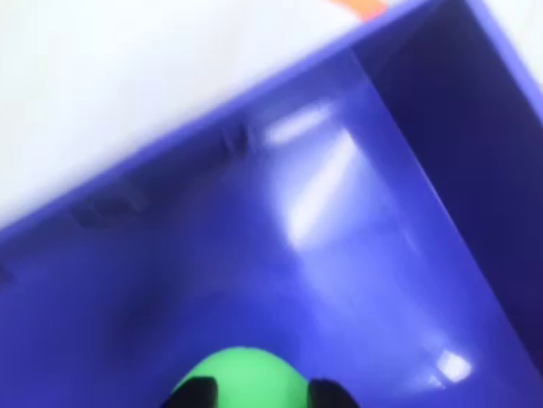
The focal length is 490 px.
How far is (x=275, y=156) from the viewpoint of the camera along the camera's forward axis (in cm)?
17.7

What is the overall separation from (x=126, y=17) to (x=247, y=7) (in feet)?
0.152

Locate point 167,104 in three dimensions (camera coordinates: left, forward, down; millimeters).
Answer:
(38, 179, -36)

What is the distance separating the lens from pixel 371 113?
0.186m

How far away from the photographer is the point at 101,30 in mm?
186

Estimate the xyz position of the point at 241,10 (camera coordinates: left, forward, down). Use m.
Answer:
(0.012, 0.196, -0.073)

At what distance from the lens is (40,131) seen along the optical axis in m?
0.170

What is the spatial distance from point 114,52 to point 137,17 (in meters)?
0.017

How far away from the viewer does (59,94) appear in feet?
0.577

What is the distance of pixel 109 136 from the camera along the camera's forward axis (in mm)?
173

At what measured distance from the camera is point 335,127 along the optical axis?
0.601 feet

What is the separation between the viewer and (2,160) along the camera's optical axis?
0.542 ft

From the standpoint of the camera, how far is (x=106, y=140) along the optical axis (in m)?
0.172

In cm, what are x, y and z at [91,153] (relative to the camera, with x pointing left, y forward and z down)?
(6.3, 17.0, -1.8)
